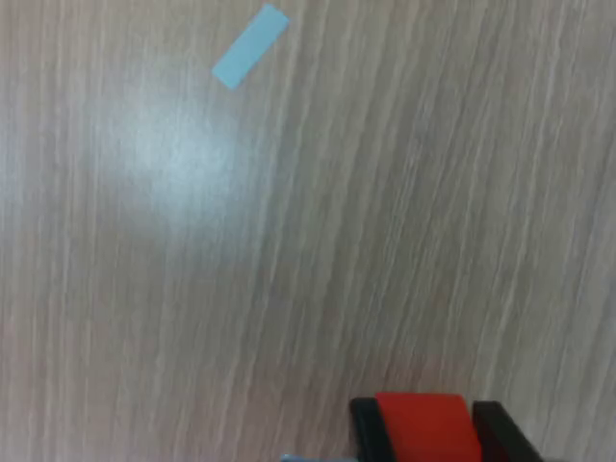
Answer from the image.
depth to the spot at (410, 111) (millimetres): 153
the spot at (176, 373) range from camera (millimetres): 178
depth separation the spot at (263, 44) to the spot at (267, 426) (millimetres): 28
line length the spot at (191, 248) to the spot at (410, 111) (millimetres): 72
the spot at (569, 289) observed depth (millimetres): 162
